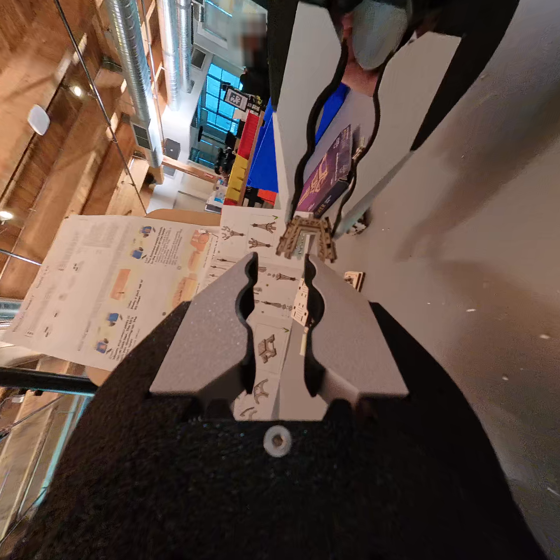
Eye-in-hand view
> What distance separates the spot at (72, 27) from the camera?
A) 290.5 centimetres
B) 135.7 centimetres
A
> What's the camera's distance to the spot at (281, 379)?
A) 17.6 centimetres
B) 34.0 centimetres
B
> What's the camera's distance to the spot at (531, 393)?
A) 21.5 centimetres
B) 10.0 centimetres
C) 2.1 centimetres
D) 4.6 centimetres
B
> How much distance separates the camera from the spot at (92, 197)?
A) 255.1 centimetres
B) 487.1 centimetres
B
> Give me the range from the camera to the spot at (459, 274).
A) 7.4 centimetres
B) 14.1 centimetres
B
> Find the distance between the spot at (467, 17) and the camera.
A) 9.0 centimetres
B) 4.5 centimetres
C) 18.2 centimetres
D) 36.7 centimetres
A
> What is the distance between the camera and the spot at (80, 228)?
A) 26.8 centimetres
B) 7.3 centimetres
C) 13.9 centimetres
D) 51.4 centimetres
D
